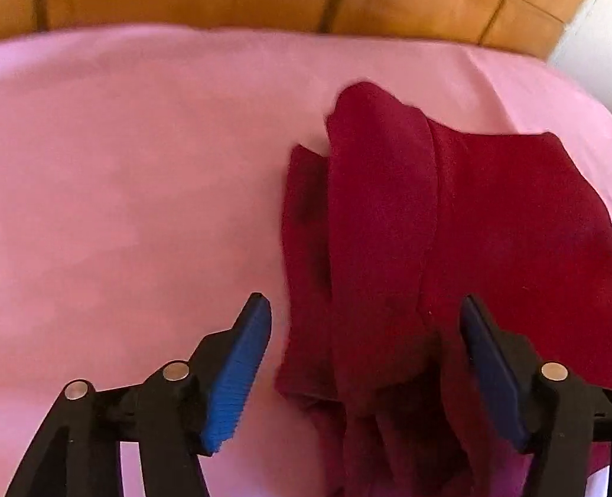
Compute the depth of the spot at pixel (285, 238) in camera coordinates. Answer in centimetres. Approx. 20.1 cm.
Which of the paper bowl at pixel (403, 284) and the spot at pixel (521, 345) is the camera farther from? I can't find the paper bowl in this picture.
